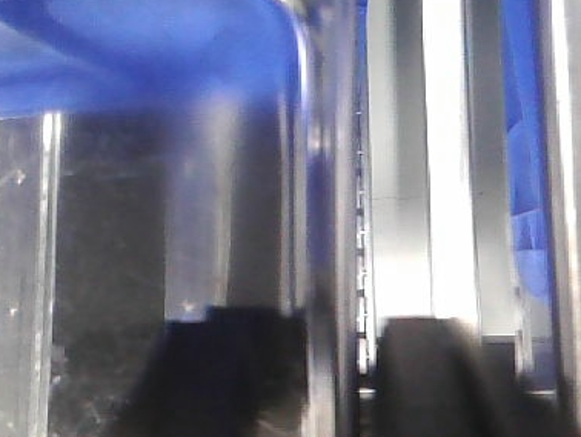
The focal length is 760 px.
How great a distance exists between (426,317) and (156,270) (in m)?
0.055

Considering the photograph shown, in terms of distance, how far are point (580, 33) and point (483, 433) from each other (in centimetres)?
5.7

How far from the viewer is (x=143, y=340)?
142 mm

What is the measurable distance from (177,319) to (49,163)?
3.9 cm

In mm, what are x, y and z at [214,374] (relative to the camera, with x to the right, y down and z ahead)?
(-9, 19, 94)

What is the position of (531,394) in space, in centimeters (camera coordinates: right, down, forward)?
(2.8, 2.1, 9.1)

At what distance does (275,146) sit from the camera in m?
0.135

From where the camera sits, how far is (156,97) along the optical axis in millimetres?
140

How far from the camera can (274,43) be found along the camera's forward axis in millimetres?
132

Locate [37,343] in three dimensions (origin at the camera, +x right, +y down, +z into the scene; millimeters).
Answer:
(-47, 23, 145)

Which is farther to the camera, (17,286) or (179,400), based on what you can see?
(17,286)

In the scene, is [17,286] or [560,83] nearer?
[560,83]

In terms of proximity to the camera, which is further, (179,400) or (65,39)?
(65,39)

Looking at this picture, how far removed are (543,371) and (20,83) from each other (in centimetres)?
10.5

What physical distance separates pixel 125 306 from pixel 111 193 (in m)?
0.021

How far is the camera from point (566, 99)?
106 millimetres

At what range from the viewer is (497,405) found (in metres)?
0.089

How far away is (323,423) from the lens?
11.8 cm

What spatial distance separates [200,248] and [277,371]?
3.1cm

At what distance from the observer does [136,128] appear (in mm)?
142

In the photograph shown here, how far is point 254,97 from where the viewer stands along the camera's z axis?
135mm
